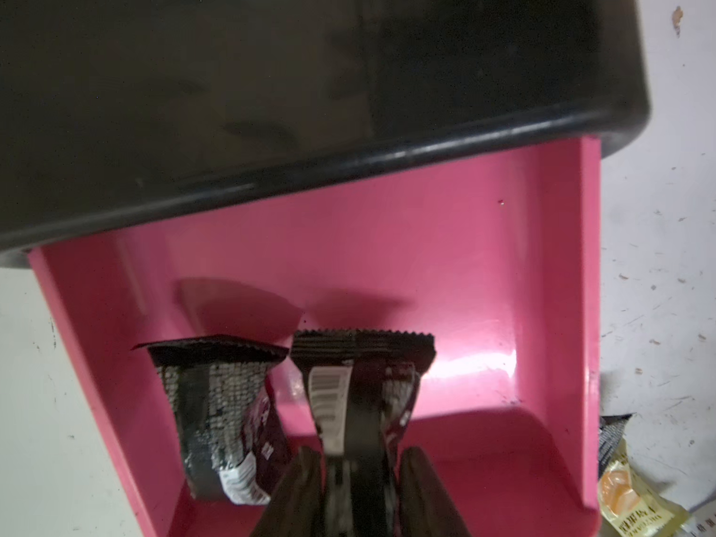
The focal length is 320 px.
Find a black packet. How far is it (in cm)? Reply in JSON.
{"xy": [234, 446], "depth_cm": 10.7}
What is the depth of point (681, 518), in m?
0.229
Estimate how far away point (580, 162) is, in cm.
9.0
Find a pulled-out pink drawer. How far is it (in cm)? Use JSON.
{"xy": [455, 249], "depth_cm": 12.2}
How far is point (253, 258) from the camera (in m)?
0.126
